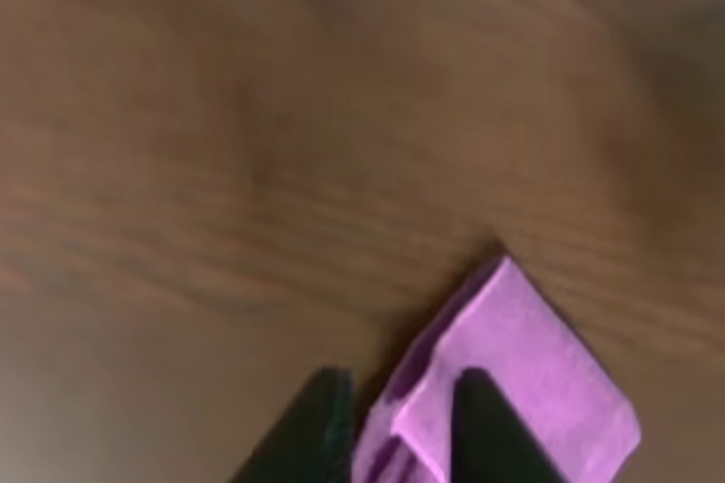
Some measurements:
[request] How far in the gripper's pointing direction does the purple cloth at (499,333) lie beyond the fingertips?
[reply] 21.7 cm
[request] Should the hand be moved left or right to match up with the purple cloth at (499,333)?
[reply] right
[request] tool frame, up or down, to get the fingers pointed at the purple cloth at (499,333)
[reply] down
